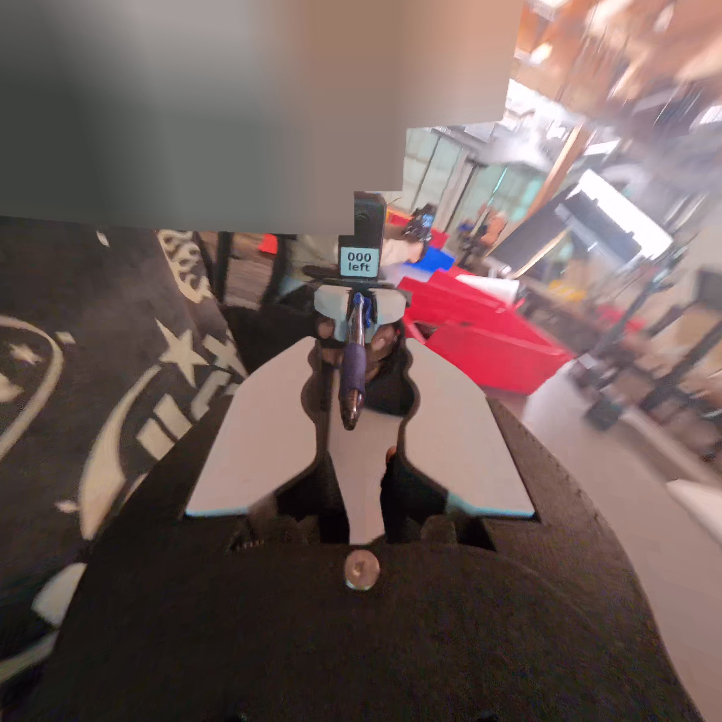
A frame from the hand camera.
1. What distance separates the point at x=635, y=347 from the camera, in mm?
1877 mm
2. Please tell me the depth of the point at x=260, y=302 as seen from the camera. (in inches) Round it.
48 in
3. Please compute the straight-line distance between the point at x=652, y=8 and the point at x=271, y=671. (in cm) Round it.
566 cm
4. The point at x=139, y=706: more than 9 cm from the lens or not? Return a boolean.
false
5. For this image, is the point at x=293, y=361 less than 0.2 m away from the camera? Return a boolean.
true
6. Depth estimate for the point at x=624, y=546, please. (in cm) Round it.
34 cm
